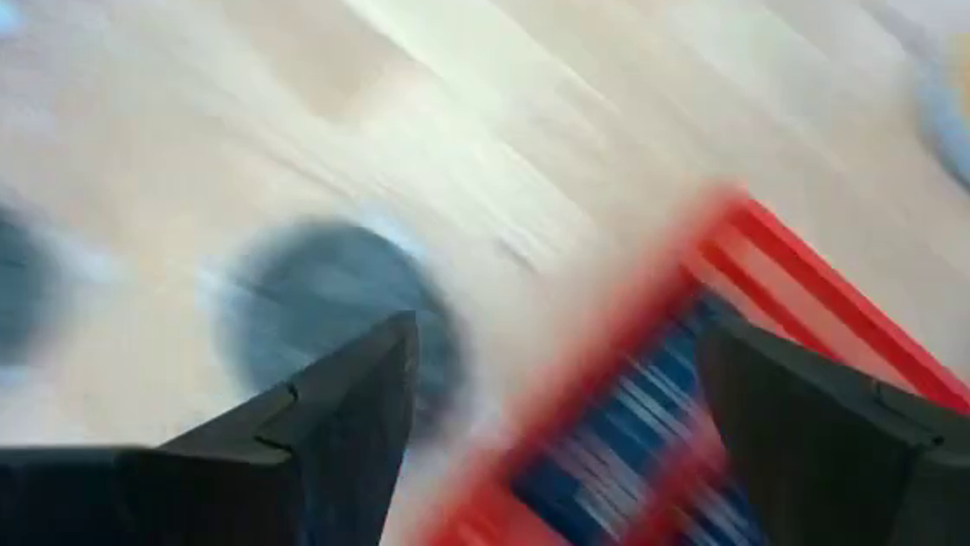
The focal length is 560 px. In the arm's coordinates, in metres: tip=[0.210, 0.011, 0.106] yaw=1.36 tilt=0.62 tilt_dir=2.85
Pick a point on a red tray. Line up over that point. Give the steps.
Red tray: pixel (735, 253)
Going straight down, the gripper lands at: (510, 361)
Gap right in the image ≈ 0.097 m
Gap up in the image ≈ 0.046 m
Image right, in the arm's axes = (cos(yaw), sin(yaw)) = (cos(1.36), sin(1.36)) = (0.209, 0.978)
Image up, in the arm's axes = (-sin(yaw), cos(yaw)) = (-0.978, 0.209)
Move = gap right * image right + gap up * image up = 0.097 * (0.209, 0.978) + 0.046 * (-0.978, 0.209) = (-0.025, 0.104) m
Target = tip + move = (0.210, 0.011) + (-0.025, 0.104) = (0.185, 0.115) m
Length of the move = sqrt((-0.025)^2 + 0.104^2) = 0.107 m
Already lined up (within 0.02 m)? 0.107 >= 0.02, so no
